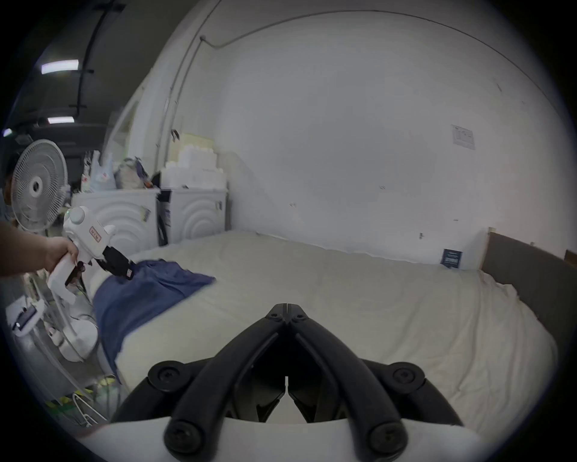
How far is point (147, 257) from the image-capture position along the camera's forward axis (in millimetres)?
644

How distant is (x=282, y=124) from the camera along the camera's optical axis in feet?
4.098

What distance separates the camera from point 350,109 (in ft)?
3.321

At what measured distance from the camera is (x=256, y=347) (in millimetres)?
64

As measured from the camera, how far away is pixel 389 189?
3.311 feet

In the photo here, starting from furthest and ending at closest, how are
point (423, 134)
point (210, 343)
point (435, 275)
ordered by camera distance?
1. point (423, 134)
2. point (435, 275)
3. point (210, 343)

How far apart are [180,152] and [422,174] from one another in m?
1.770

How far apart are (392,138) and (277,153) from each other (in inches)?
35.52

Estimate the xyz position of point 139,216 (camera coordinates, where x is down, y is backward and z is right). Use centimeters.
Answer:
(-8.6, -73.6, -86.1)

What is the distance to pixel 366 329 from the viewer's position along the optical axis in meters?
0.377

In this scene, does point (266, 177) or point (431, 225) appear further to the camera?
point (266, 177)

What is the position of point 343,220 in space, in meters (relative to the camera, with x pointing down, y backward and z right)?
(-0.078, -1.174, 0.387)

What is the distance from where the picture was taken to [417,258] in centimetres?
97.8

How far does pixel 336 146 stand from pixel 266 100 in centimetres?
82.4

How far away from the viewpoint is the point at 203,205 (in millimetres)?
1190

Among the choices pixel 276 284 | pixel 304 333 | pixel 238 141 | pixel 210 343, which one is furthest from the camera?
pixel 238 141

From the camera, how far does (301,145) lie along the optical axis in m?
1.216

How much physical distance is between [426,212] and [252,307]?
1.201 m

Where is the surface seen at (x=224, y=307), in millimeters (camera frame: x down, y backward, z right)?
(217, -432, -184)

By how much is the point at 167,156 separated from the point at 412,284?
7.829ft

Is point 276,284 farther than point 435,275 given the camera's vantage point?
No

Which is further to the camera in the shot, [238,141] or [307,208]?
[238,141]

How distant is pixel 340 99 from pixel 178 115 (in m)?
1.808
